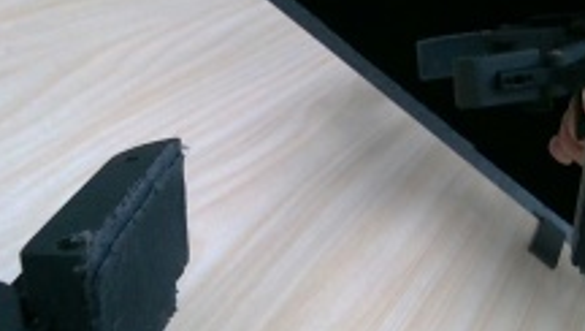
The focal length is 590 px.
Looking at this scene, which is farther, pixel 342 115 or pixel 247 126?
pixel 342 115

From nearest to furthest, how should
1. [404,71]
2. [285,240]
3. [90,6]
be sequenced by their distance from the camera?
[285,240]
[90,6]
[404,71]

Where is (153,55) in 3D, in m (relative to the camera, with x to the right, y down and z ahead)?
(-0.086, -0.068, 0.369)

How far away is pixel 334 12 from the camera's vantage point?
1.450m

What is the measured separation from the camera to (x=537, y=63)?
0.268 m

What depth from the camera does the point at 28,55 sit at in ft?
1.077

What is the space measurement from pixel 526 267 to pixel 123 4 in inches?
12.43

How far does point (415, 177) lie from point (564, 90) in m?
0.140

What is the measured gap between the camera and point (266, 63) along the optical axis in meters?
0.410

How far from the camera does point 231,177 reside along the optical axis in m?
0.326

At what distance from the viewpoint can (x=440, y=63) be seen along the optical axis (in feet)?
1.143

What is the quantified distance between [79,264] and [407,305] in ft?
0.914

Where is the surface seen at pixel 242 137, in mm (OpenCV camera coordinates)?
(-29, -17, 352)

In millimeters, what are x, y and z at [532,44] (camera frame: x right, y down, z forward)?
(137, -69, 324)

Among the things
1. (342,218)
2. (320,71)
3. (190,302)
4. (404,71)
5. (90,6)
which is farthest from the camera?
(404,71)

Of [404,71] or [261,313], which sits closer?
[261,313]

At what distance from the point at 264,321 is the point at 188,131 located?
0.119 meters

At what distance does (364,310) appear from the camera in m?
0.301

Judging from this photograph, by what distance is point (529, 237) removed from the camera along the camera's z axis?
39.7 cm

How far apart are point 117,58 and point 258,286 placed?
165 mm

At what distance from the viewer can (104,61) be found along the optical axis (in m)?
0.349

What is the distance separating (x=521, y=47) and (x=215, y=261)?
0.681ft

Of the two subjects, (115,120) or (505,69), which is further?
(115,120)
